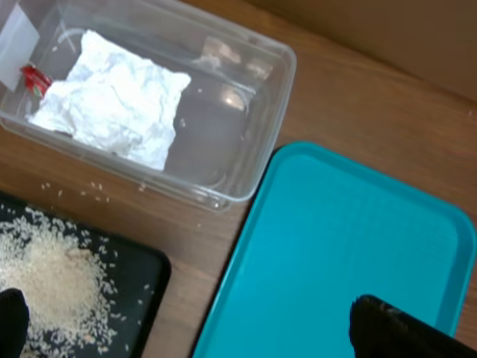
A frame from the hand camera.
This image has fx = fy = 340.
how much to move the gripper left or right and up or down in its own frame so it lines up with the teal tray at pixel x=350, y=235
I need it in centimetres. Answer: right by 21.4 centimeters; down by 18.4 centimeters
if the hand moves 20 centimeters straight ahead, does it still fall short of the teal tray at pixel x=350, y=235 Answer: yes
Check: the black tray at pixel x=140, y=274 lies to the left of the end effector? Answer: yes
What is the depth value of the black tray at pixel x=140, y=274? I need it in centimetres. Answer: about 42.1 centimeters
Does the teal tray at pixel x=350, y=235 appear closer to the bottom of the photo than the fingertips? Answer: no
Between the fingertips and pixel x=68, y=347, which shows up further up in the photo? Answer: the fingertips
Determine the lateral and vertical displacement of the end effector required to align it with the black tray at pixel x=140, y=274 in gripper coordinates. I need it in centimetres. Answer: left by 6.3 centimeters; down by 20.9 centimeters
